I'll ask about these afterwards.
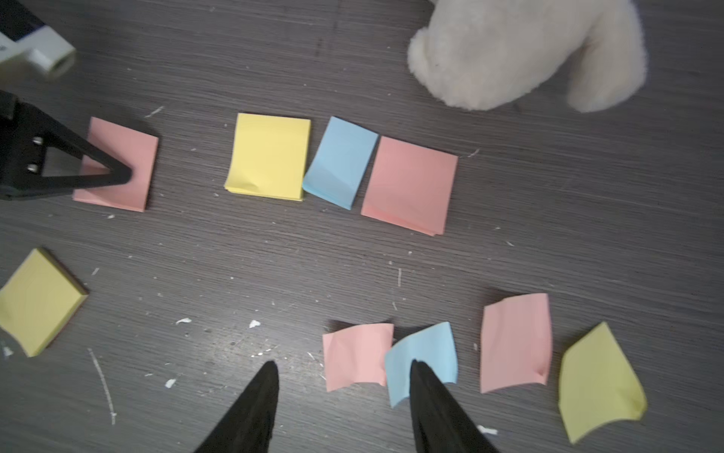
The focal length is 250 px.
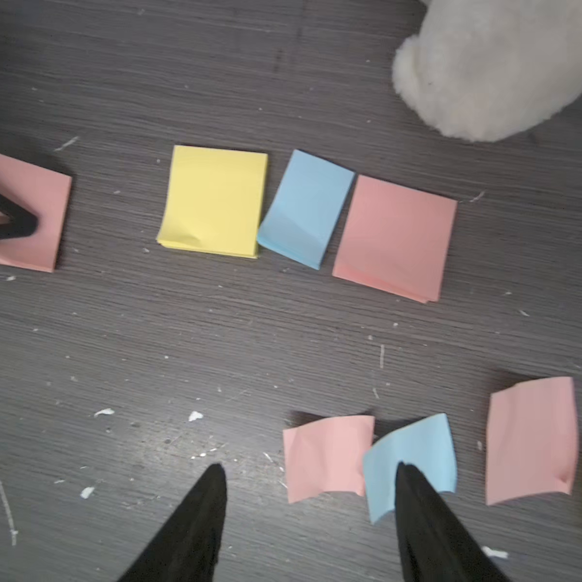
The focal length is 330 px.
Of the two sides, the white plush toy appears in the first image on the right.
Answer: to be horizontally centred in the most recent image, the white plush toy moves left.
